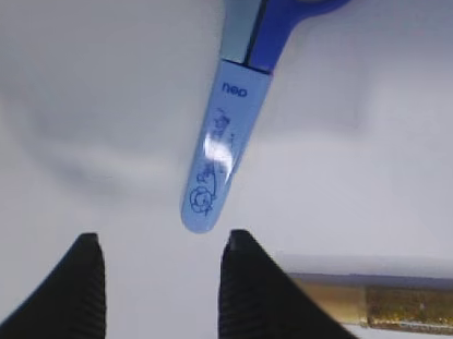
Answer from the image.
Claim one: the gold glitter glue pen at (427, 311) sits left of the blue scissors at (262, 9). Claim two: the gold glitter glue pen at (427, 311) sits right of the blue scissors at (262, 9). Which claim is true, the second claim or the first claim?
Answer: The second claim
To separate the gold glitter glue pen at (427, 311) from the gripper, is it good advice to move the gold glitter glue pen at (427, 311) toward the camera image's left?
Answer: No
